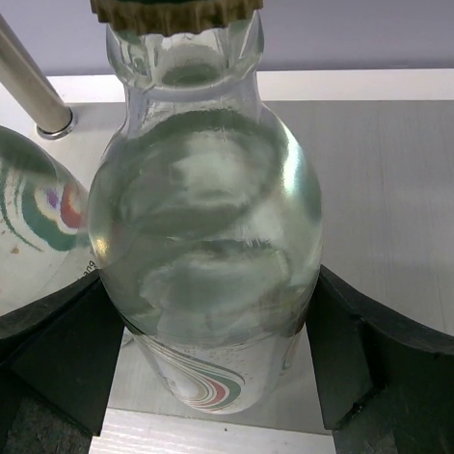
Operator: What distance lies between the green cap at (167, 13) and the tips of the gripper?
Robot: About 4.0 inches from the green cap at (167, 13).
